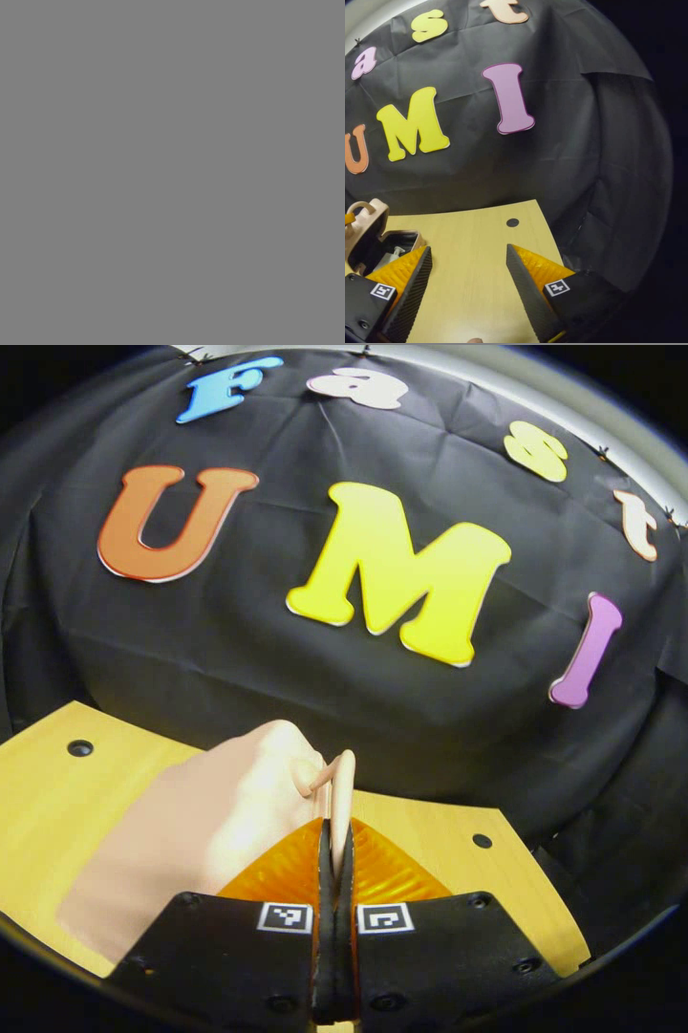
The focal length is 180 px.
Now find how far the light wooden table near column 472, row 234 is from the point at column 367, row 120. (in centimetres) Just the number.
80.7

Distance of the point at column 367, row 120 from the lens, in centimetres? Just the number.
61.0

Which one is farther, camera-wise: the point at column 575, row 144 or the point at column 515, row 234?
point at column 575, row 144

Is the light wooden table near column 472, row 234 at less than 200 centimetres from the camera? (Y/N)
Y

